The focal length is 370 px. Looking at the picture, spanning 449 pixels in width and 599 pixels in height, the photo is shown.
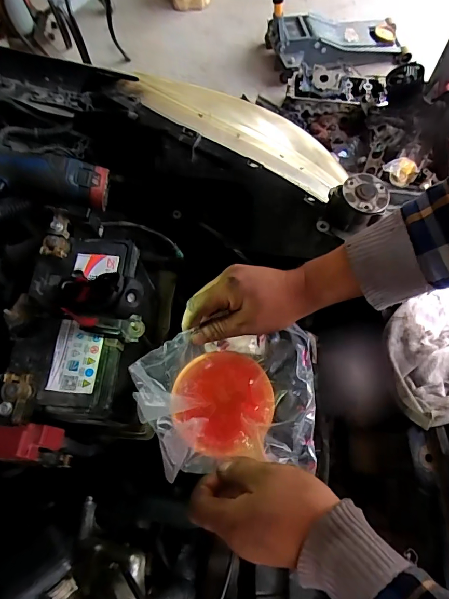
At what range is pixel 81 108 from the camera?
55.4 centimetres

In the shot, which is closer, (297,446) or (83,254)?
(297,446)

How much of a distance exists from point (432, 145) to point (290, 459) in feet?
4.737

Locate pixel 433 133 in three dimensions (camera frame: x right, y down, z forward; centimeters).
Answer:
(76.7, -60.0, 135.9)

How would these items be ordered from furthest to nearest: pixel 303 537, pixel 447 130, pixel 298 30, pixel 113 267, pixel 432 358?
pixel 298 30
pixel 447 130
pixel 113 267
pixel 432 358
pixel 303 537

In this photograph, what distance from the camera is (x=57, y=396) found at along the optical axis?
43.7 cm

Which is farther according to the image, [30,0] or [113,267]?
[30,0]

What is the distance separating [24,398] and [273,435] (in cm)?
27.1

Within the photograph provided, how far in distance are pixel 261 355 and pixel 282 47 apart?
1.628 metres

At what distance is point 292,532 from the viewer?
0.868ft

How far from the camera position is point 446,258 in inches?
12.76

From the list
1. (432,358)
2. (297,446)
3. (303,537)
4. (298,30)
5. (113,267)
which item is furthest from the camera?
(298,30)

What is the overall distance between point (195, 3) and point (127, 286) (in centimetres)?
216.5

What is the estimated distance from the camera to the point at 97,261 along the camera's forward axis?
50.1 centimetres

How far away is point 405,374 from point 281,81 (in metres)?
1.700

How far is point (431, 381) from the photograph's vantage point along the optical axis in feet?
1.385

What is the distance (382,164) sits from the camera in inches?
53.71

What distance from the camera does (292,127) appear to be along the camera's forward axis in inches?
22.50

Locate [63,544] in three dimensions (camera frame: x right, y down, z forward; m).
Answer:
(-0.148, 0.228, 0.344)

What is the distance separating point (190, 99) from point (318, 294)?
33.5cm

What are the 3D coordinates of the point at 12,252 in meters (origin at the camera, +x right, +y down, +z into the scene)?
(-0.293, -0.063, 0.545)

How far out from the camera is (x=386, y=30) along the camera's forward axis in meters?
1.760

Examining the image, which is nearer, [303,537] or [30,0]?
[303,537]
